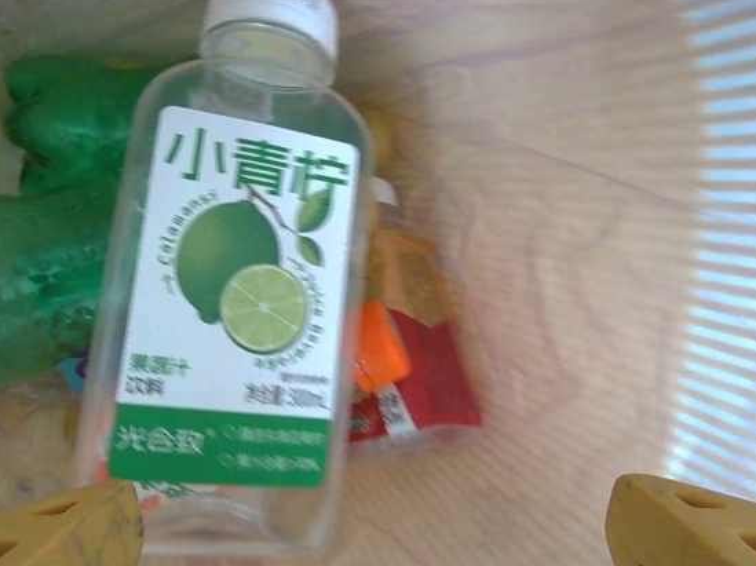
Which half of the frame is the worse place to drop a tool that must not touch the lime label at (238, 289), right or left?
Left
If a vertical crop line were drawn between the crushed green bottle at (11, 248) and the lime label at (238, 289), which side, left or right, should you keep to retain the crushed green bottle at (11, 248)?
Left
